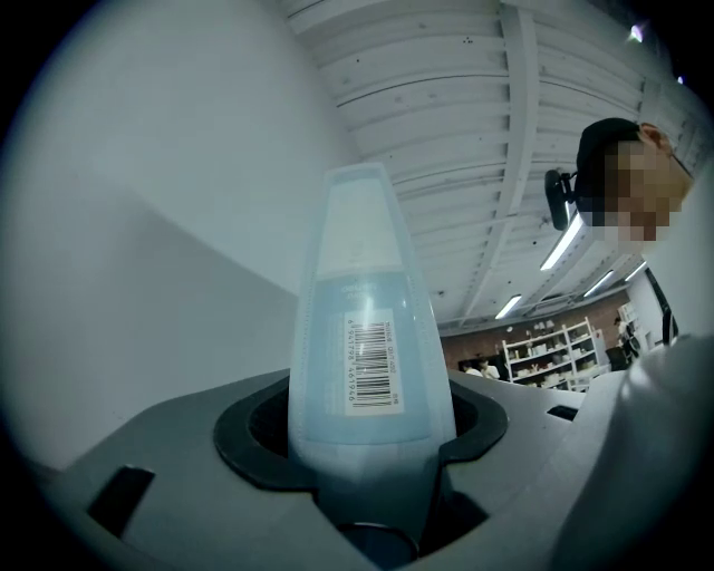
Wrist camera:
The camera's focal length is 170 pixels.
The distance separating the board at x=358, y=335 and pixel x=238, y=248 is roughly 20.4 cm.
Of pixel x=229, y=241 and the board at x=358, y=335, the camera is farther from pixel x=229, y=241.
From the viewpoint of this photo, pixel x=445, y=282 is 268.9 cm away.
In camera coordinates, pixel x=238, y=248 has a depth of 18.9 cm.
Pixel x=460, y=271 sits 240.8 cm from the camera.
